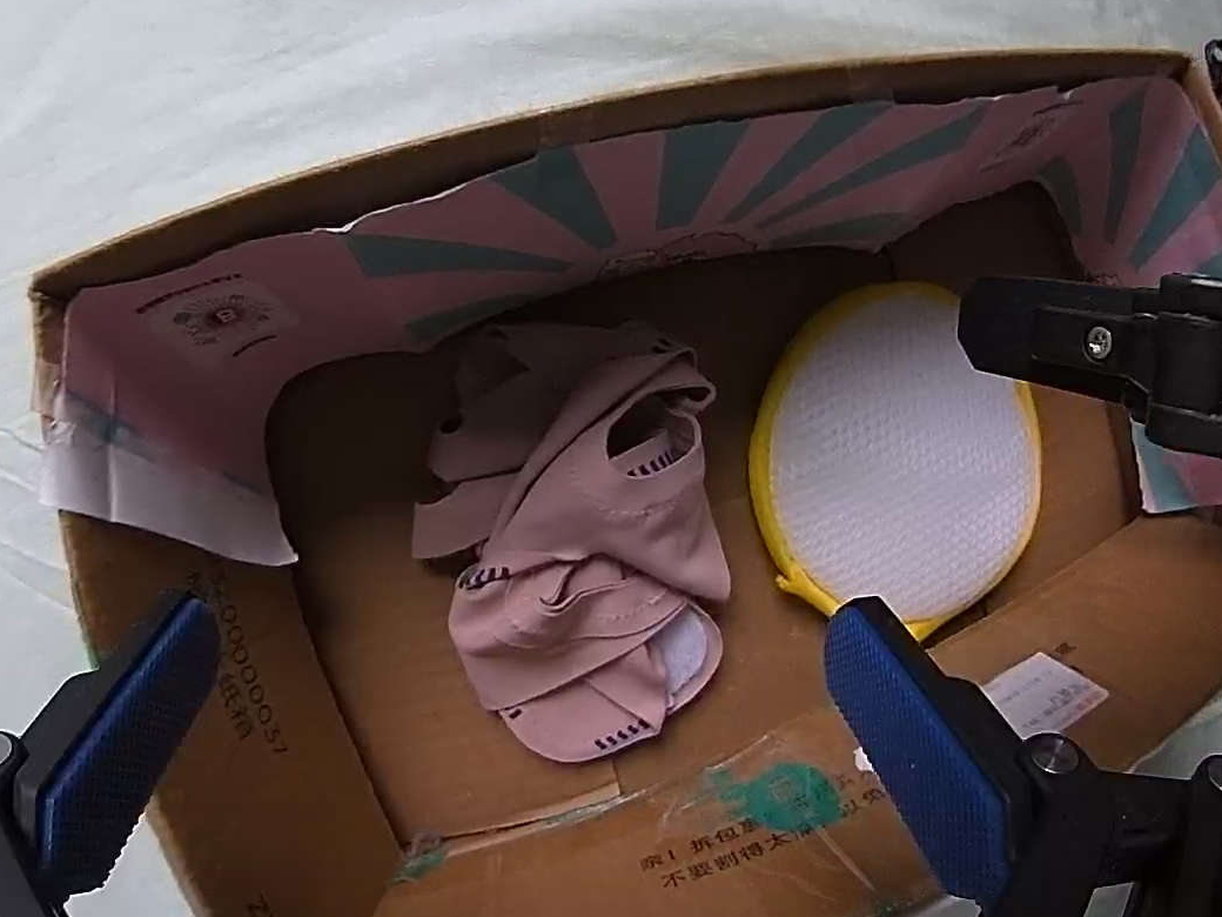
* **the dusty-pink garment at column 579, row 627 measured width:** 7.9 cm.
